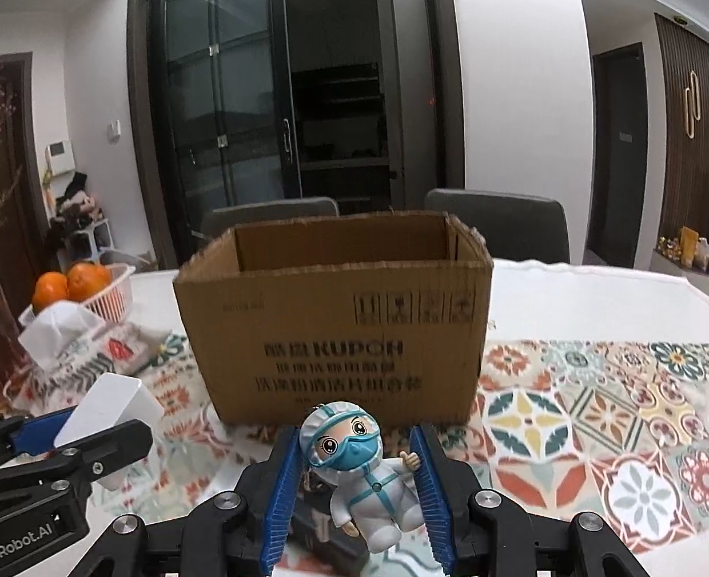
Q: What's the z-distance of the box near (339, 338) from the camera?
[1] 245 mm
[2] 169 mm
[3] 117 mm
[4] 81 mm
A: 1
Q: What's the z-distance of the point at (405, 548) from the camera?
[1] 99 mm
[2] 330 mm
[3] 180 mm
[4] 603 mm
A: 3
Q: What's the z-distance of the patterned runner near (636, 430) from the camera?
[1] 545 mm
[2] 236 mm
[3] 828 mm
[4] 359 mm
A: 2
Q: What's the z-distance of the point at (152, 259) from the camera?
[1] 1707 mm
[2] 2851 mm
A: 1
